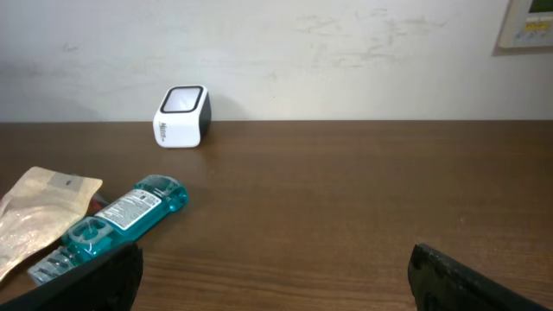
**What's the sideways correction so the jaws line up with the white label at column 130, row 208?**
It's 6.8 in left.

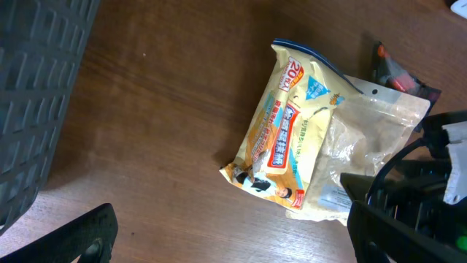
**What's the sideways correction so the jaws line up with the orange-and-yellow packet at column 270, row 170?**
It's 1.8 in right.

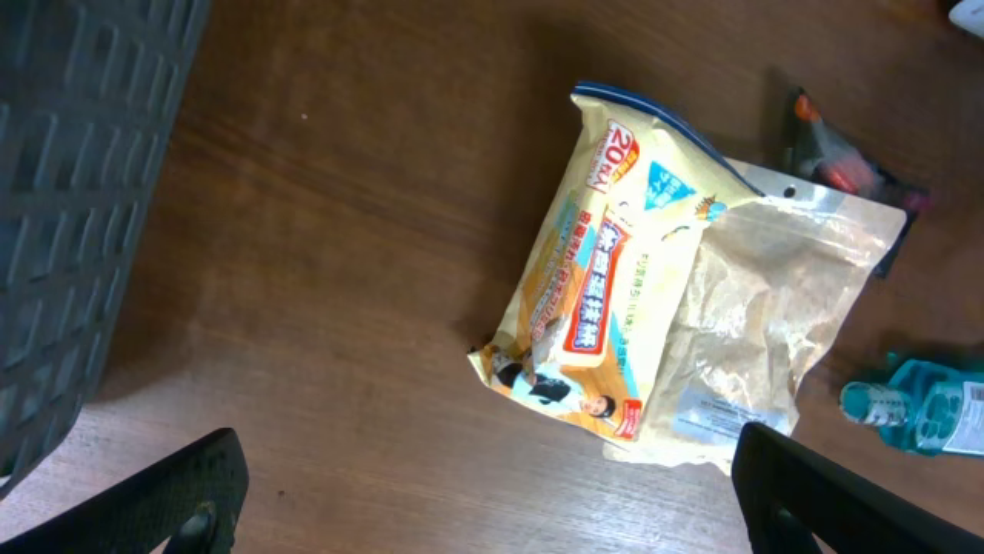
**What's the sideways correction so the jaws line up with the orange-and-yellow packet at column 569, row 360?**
It's 1.8 in right.

